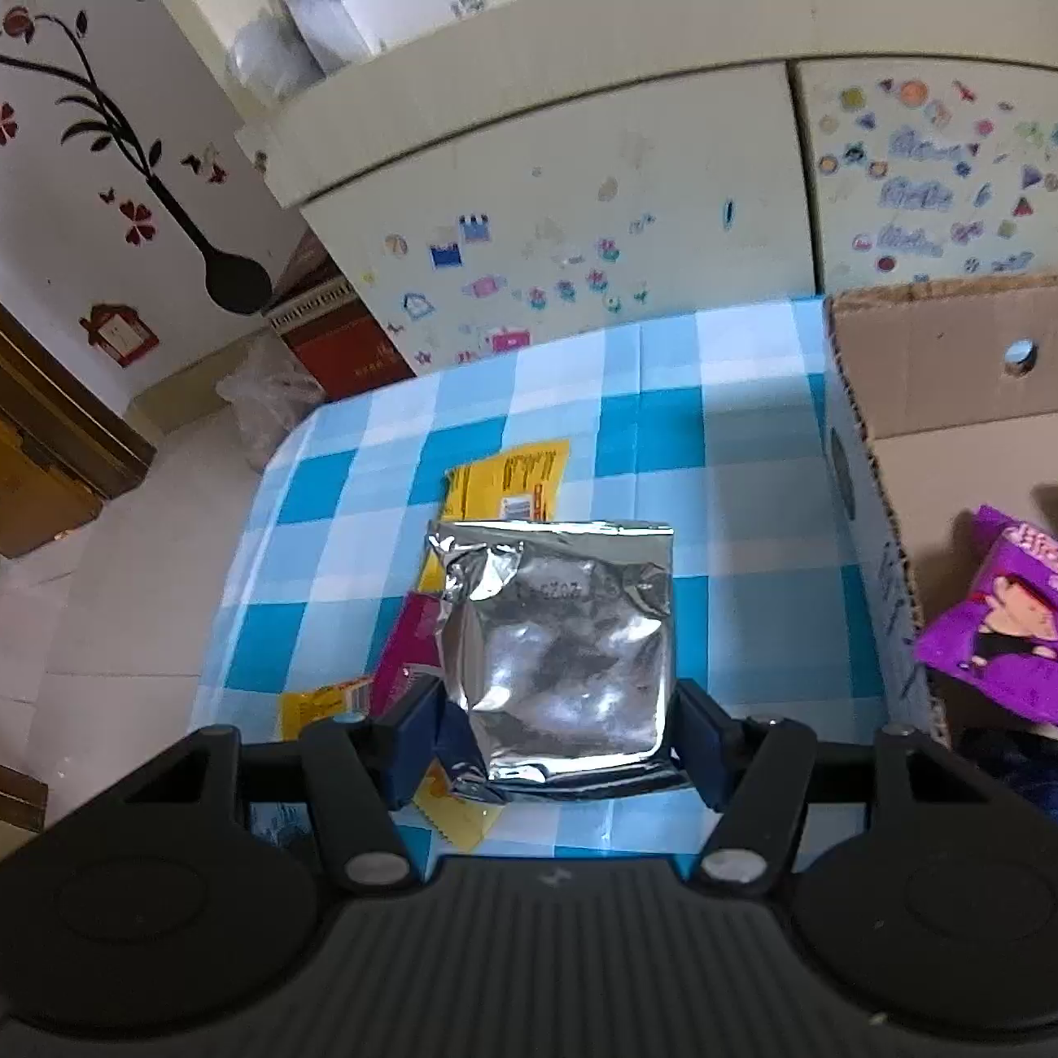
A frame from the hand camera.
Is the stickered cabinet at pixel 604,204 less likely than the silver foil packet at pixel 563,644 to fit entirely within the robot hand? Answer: Yes.
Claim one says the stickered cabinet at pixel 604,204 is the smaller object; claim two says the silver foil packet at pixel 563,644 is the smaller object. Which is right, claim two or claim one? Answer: Claim two.
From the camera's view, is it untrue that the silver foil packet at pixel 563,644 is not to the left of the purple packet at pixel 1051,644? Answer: Yes.
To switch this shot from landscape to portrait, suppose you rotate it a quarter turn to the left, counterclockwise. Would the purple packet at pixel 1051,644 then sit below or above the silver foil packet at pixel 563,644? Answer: Above.
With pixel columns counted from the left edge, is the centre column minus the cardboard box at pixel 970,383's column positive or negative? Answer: Negative.
